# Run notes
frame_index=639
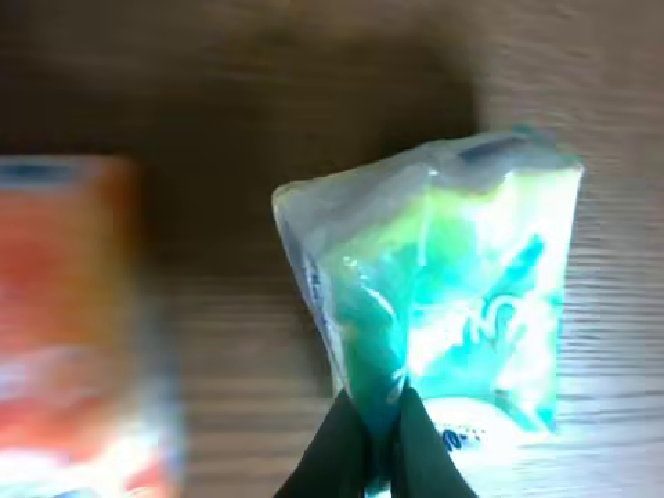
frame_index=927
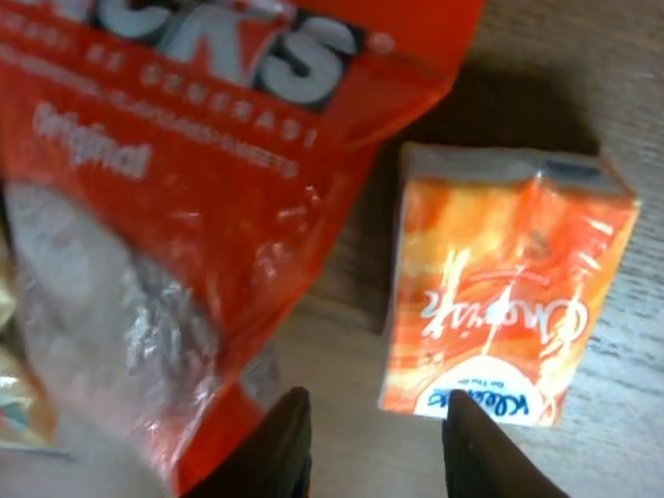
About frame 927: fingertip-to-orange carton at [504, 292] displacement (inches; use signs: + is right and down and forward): (+1.1, -0.8, +0.6)
